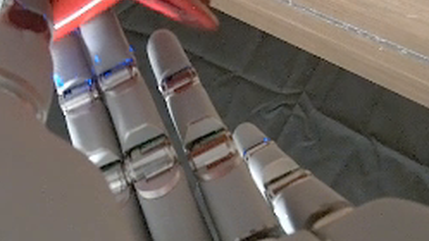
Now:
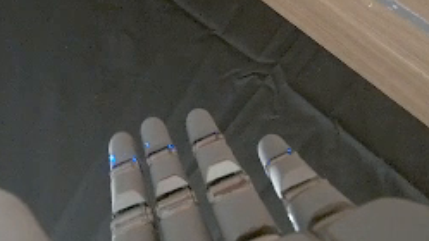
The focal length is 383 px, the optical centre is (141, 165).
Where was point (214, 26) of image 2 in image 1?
[235, 68]
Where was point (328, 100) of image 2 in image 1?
[359, 118]
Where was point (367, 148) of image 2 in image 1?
[409, 158]
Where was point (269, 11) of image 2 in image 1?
[285, 45]
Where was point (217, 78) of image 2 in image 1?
[247, 115]
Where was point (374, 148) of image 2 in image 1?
[416, 156]
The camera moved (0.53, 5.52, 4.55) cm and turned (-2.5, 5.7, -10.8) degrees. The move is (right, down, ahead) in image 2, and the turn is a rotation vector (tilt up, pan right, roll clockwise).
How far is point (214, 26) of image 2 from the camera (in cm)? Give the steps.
In image 1: (235, 68)
Lens distortion: small, but non-square pixels can throw off triangulation
Depth ≈ 66.2 cm
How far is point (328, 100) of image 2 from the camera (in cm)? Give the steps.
In image 1: (359, 118)
Lens distortion: small, but non-square pixels can throw off triangulation
Depth ≈ 58.3 cm
